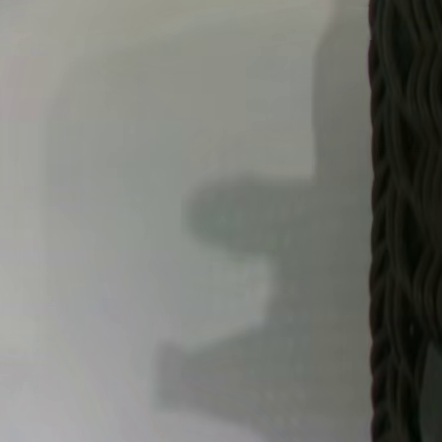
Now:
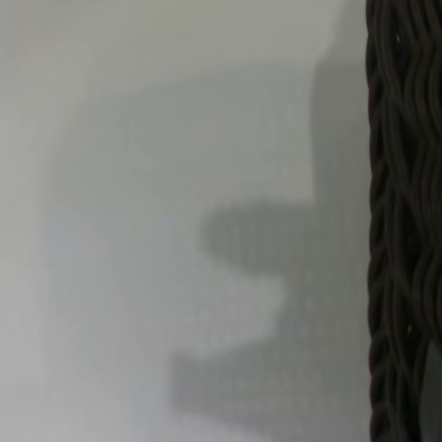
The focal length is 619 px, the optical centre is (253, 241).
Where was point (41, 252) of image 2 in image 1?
[8, 217]
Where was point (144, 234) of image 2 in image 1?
[120, 200]
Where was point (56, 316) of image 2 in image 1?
[24, 286]
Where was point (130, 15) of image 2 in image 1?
out of view
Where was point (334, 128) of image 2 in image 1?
[326, 90]
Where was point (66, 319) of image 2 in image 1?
[35, 290]
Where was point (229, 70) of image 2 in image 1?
[215, 24]
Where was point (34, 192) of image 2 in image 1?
[2, 152]
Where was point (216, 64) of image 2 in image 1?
[201, 17]
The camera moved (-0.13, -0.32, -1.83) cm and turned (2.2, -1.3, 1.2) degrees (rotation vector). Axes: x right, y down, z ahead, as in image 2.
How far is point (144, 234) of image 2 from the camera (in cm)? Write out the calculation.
Match in image 1: (120, 200)
Lens distortion: small
Without the rotation = (120, 200) rotated by (-2.2, 1.3, -1.2) degrees = (134, 227)
Shift in x = 134 − 144 = -10 px
Pixels from centre = 134 − 253 = -119 px
Depth = (focal length × move right − pixels from centre × move ahead) / shift = (619 × (-0.13) − (-119) × (-1.83)) / (-10) = (-80.47 − 217.77) / (-10) = -298.24 / (-10) = 29.8 cm
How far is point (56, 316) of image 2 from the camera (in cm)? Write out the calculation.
Match in image 1: (24, 286)
Lens distortion: small
Without the rotation = (24, 286) rotated by (-2.2, 1.3, -1.2) degrees = (40, 314)
Shift in x = 40 − 56 = -16 px
Pixels from centre = 40 − 253 = -213 px
Depth = (focal length × move right − pixels from centre × move ahead) / shift = (619 × (-0.13) − (-213) × (-1.83)) / (-16) = (-80.47 − 389.79) / (-16) = -470.26 / (-16) = 29.4 cm
